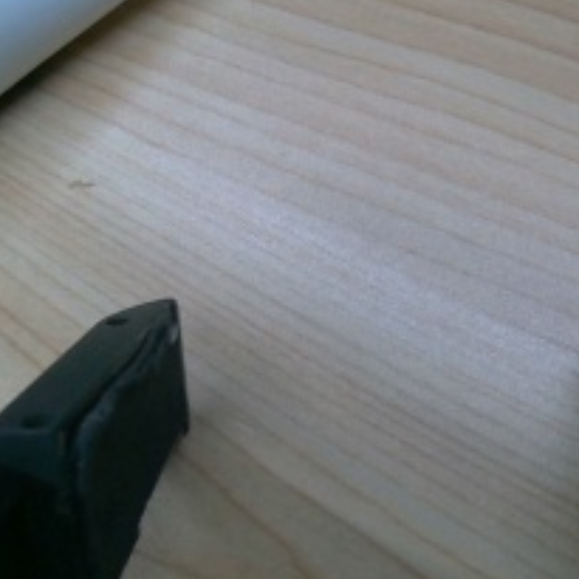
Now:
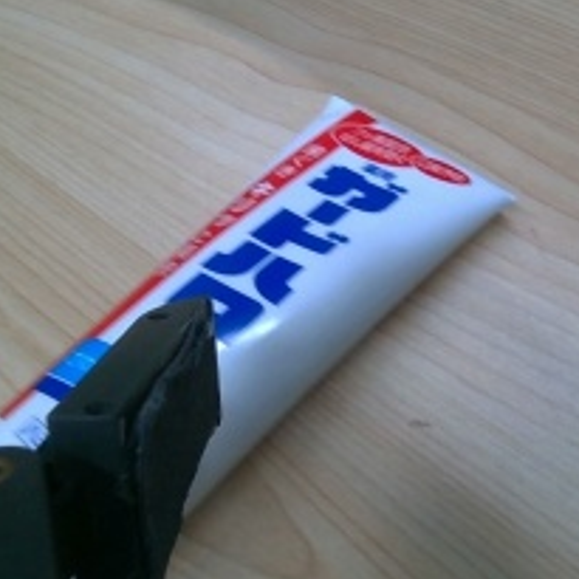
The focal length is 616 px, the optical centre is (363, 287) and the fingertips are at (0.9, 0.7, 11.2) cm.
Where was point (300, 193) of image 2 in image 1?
out of view
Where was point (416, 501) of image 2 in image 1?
[66, 267]
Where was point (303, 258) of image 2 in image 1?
out of view
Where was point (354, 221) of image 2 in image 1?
out of view
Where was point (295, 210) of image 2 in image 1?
out of view
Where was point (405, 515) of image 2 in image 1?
[50, 283]
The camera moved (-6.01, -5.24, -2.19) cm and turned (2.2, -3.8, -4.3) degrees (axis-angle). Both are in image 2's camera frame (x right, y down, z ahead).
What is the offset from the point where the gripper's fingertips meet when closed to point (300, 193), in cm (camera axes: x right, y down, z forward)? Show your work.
In image 1: out of view, so can't triangulate
Depth ≈ 14.8 cm
Right of the camera = (x - centre x) · depth / focal length = (300 - 363) · 14.8 / 616 = -1.5 cm
Down from the camera = (y - centre y) · depth / focal length = (193 - 287) · 14.8 / 616 = -2.3 cm
From the fingertips = (right, down, depth) - fingertips = (-1.5, -2.3, 14.8) - (0.9, 0.7, 11.2) = (-2.4, -3.0, 3.6) cm
Would the fingertips close on that exact spot? no
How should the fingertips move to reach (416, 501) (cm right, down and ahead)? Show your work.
In image 1: (66, 267)
Lens distortion: small
Without the rotation = (66, 267) rotated by (-2.2, 3.8, 4.3) degrees = (117, 271)
Disparity in x = 117 - 416 = -299 px
Pixels from centre = 117 - 363 = -246 px
Depth = (focal length · move right - pixels from centre · move ahead) / disparity = (616 · (-6.01) - (-246) · (-2.19)) / (-299) = (-3702.16 - 538.74) / (-299) = -4240.9 / (-299) = 14.2 cm
Right of the camera = (x - centre x) · depth / focal length = (416 - 363) · 14.2 / 616 = 1.2 cm
Down from the camera = (y - centre y) · depth / focal length = (501 - 287) · 14.2 / 616 = 4.9 cm
From the fingertips = (right, down, depth) - fingertips = (1.2, 4.9, 14.2) - (0.9, 0.7, 11.2) = (0.3, 4.2, 3.0) cm
Would the fingertips close on that exact spot? no
